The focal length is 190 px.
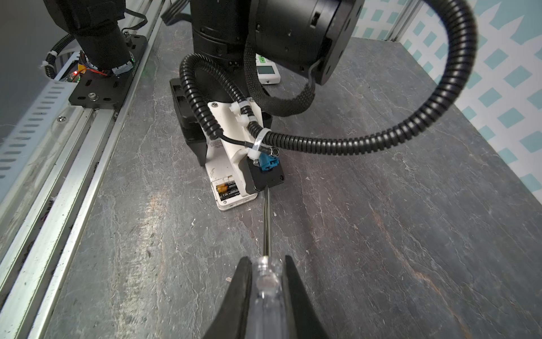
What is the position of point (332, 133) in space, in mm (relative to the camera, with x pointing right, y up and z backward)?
(121, 49, -350)

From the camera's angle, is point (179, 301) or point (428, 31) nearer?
point (179, 301)

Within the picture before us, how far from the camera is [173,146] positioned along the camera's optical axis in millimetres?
285

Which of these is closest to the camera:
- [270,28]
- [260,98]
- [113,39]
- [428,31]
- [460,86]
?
[460,86]

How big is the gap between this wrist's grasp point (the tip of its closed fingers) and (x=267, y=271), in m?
0.01

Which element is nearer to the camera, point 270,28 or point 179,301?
point 270,28

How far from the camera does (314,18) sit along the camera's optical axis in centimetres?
11.3

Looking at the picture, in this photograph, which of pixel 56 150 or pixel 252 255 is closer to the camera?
pixel 252 255

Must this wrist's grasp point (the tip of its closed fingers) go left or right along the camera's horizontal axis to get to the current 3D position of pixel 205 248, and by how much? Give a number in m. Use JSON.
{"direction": "left", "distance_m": 0.070}

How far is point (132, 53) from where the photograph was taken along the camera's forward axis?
1.207 feet

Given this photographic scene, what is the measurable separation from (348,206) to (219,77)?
0.23 m

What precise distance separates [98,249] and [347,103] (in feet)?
1.49

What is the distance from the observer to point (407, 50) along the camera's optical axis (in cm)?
58.4

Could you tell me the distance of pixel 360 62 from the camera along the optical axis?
503 millimetres

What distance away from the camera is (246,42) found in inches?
5.75

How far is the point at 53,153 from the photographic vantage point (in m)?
0.25

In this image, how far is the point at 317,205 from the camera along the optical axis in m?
0.27

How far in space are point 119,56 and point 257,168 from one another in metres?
0.33

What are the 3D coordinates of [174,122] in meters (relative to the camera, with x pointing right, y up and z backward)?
(-0.148, 0.059, -0.309)

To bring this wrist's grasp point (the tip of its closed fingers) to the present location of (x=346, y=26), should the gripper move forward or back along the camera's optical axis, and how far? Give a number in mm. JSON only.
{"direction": "forward", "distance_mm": 23}

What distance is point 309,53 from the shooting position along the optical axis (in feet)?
0.40

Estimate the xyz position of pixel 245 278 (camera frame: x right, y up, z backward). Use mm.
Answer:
(-8, -40, -70)

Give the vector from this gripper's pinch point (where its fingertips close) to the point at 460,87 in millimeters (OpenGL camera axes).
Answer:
(80, 78, 17)

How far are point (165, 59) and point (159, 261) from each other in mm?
361

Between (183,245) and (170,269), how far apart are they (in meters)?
0.02

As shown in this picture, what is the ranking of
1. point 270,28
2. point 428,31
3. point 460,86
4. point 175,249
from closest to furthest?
point 460,86
point 270,28
point 175,249
point 428,31

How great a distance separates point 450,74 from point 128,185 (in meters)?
0.31
